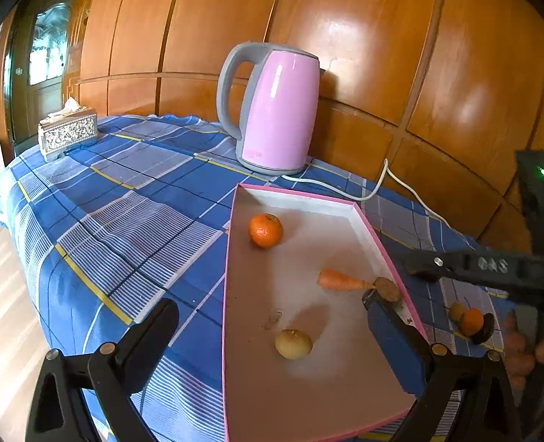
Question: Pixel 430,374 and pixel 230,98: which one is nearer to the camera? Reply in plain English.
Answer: Should be pixel 430,374.

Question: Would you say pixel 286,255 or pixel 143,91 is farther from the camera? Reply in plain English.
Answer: That would be pixel 143,91.

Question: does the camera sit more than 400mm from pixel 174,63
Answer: yes

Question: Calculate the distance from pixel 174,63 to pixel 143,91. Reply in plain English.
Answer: Looks like 186mm.

